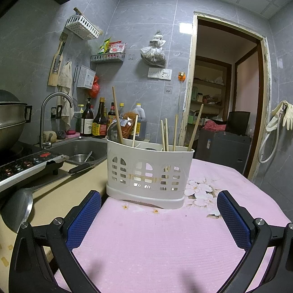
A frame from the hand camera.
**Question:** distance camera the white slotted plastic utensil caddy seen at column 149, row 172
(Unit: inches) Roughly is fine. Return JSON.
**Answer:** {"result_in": 10}

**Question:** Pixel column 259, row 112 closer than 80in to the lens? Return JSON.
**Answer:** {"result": true}

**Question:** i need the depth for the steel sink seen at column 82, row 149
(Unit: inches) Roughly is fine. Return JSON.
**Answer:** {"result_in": 32}

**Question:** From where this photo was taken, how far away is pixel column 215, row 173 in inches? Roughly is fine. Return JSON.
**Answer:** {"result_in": 19}

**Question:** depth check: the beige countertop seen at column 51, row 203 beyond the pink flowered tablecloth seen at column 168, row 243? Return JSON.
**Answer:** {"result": true}

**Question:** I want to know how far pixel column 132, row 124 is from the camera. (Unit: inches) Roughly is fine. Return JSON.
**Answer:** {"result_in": 36}

